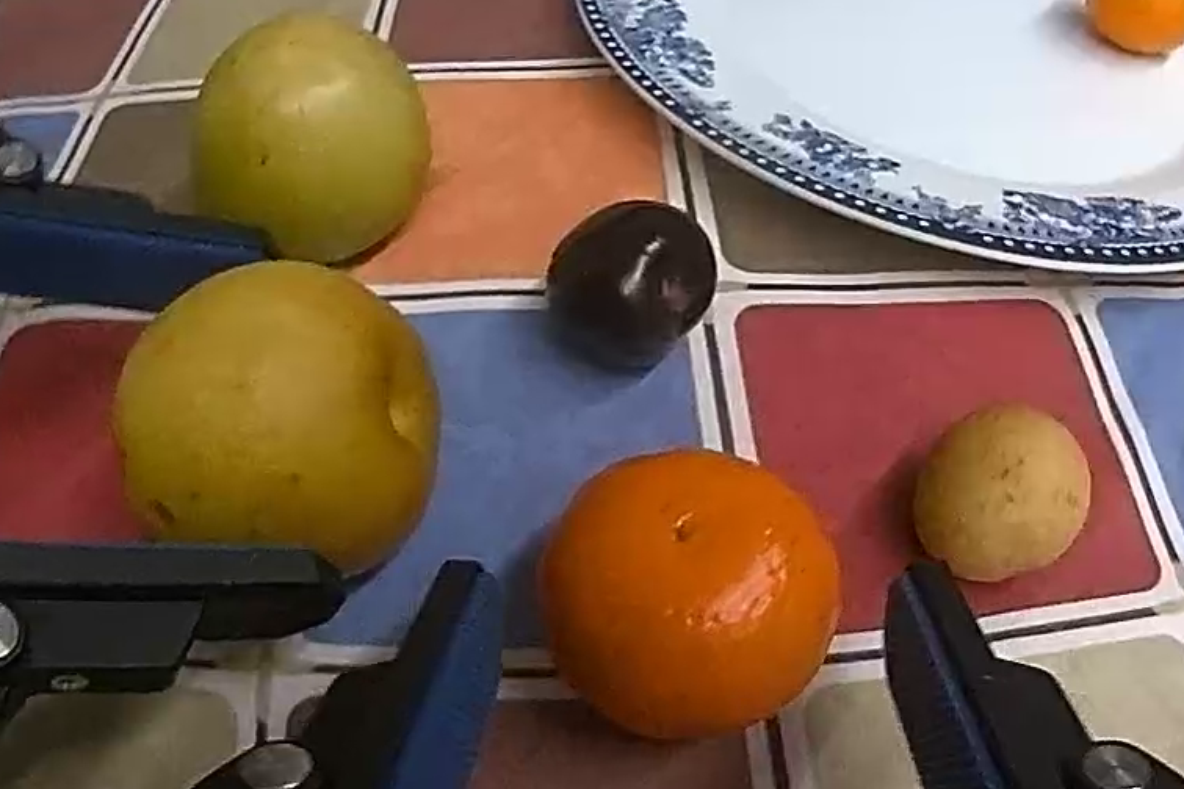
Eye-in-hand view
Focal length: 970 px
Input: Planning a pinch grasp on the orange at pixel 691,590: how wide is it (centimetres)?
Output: Around 3.7 centimetres, I'd say.
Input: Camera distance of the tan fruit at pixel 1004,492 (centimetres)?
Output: The tan fruit at pixel 1004,492 sits about 13.6 centimetres away.
